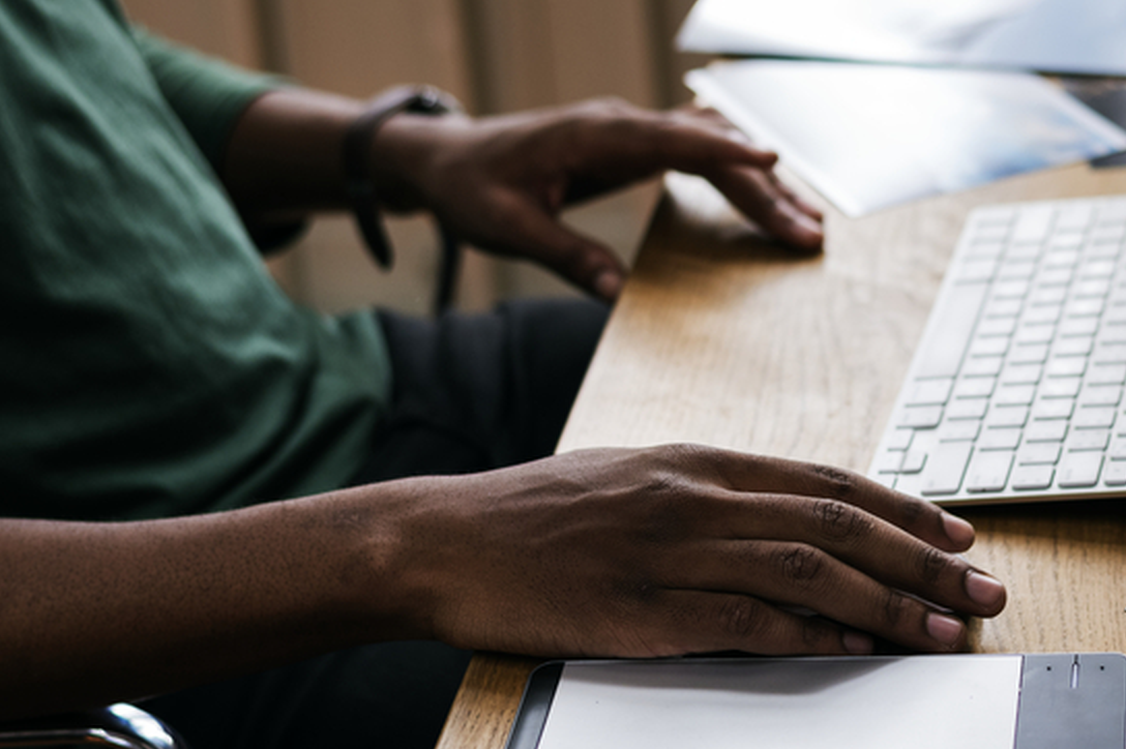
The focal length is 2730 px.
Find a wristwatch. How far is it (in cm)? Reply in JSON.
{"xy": [371, 193], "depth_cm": 120.7}
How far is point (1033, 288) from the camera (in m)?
0.987
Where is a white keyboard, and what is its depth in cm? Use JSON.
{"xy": [1073, 352], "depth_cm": 94.7}
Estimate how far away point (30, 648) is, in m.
0.885
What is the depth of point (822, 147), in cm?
108.9
